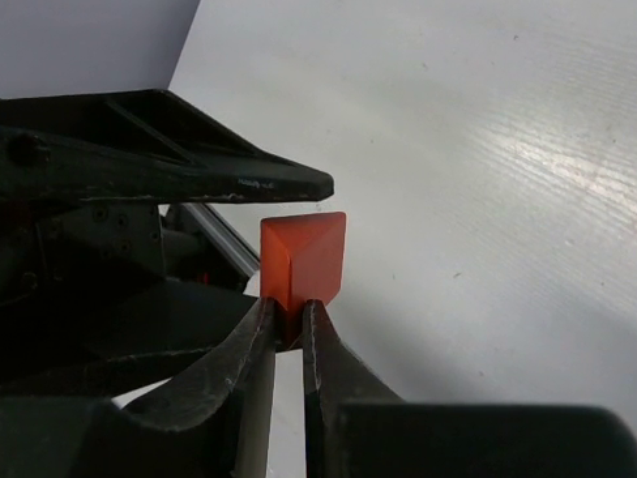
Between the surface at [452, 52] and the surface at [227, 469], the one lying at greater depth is the surface at [452, 52].
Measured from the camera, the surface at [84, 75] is 28 inches away.
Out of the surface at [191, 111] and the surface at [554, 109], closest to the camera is the surface at [191, 111].
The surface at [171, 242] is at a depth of 23 inches.
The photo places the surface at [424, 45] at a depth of 17 inches.
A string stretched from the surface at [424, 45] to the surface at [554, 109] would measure 5 inches.
